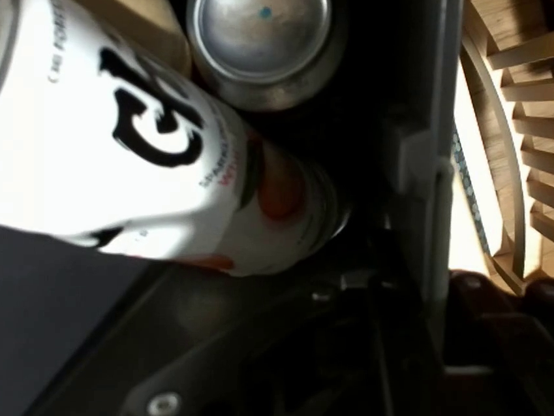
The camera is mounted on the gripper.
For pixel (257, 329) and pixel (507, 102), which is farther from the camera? Pixel (507, 102)
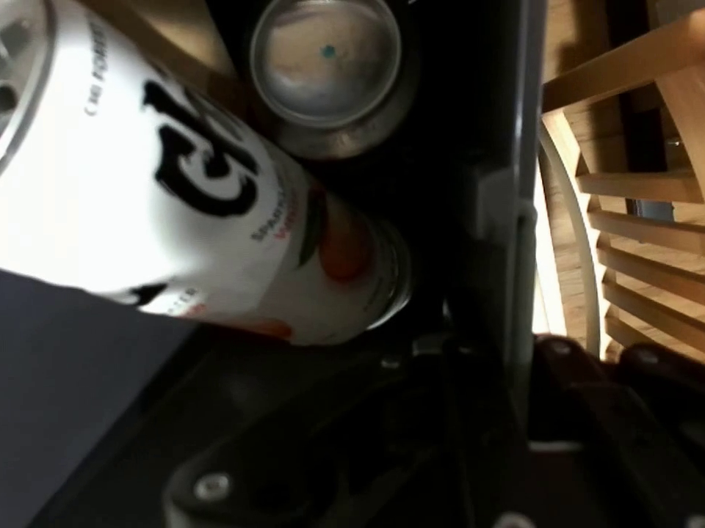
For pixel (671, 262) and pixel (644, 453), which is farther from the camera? Pixel (671, 262)
